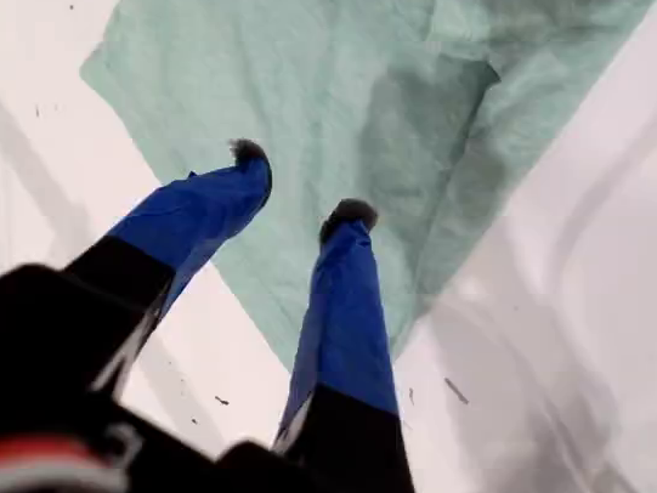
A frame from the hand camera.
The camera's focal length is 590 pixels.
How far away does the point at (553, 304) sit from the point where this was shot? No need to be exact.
29 centimeters

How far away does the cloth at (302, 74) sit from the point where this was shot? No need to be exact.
32 centimeters

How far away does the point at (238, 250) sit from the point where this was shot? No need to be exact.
37 centimeters

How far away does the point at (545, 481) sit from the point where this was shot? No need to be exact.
30 centimeters

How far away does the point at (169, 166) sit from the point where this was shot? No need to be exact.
38 centimeters

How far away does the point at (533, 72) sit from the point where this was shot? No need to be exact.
26 centimeters

